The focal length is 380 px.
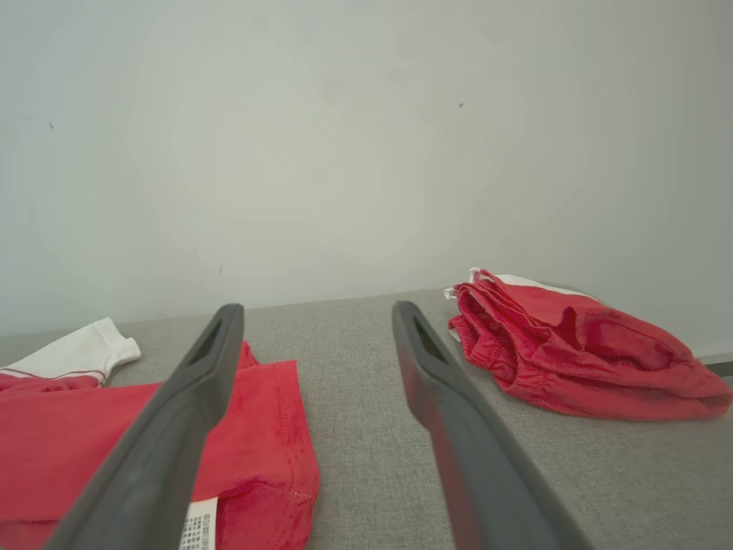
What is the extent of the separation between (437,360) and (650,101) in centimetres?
65.7

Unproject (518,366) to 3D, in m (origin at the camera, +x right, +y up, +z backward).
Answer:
(0.106, -0.064, -0.275)

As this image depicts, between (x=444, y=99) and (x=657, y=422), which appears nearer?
(x=657, y=422)

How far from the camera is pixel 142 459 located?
2.37 inches

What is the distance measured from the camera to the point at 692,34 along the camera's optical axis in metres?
0.522

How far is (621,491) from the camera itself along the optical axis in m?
0.227

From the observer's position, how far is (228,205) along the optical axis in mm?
547

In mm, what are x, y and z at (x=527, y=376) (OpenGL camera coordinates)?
(111, -70, -271)

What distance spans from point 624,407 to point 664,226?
495mm

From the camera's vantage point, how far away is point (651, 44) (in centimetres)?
52.3

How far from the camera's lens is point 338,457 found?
0.245m

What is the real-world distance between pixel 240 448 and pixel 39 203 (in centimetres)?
55.7

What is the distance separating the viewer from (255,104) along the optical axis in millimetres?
497

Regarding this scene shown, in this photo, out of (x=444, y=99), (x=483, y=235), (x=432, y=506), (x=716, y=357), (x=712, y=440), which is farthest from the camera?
(x=716, y=357)

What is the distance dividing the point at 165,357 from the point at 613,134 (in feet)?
2.152

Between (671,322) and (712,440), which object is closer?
(712,440)

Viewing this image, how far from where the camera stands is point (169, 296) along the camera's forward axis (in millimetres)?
595

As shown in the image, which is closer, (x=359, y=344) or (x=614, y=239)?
(x=359, y=344)

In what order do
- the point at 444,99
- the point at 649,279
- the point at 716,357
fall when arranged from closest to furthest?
the point at 444,99 → the point at 649,279 → the point at 716,357

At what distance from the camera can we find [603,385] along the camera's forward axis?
10.74 inches

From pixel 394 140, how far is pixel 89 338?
449mm

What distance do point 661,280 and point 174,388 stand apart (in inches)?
31.55

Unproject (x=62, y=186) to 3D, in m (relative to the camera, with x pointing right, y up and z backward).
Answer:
(-0.452, 0.132, -0.508)
